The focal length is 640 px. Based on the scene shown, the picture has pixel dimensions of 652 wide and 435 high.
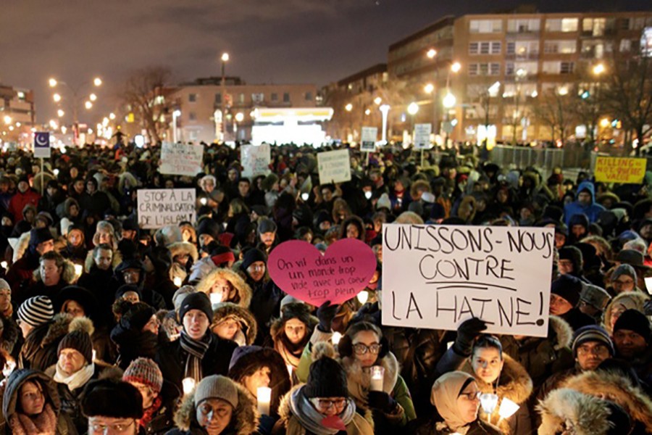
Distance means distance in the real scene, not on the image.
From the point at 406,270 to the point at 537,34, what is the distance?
274 feet

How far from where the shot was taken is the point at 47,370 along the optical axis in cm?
405

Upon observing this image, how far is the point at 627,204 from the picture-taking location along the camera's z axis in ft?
33.4

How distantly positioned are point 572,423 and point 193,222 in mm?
6780

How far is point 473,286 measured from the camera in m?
4.10

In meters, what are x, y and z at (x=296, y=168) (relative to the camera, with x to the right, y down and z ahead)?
(-0.80, -1.34, 17.42)

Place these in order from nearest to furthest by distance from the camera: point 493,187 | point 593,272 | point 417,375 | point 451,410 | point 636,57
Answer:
point 451,410 → point 417,375 → point 593,272 → point 493,187 → point 636,57

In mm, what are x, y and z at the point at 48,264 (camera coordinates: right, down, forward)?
(-2484, 424, 5695)

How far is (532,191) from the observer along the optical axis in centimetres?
1259

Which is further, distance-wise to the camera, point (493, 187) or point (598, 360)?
point (493, 187)

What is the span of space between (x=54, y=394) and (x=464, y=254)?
2552 millimetres

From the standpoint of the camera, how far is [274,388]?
3963 mm

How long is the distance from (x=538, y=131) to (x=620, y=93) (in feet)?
164

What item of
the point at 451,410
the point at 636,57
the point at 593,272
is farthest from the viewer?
the point at 636,57

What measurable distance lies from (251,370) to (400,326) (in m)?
1.16

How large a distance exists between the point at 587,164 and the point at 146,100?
195ft

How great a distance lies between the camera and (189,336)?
14.0 feet

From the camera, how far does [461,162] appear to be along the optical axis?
24.0 m

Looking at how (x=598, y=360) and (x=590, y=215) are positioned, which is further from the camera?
(x=590, y=215)

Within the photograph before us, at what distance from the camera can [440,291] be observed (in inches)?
163

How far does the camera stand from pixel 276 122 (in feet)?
192

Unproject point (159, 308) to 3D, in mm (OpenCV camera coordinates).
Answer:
(-1516, 826, 5785)

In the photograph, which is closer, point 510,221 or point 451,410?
point 451,410
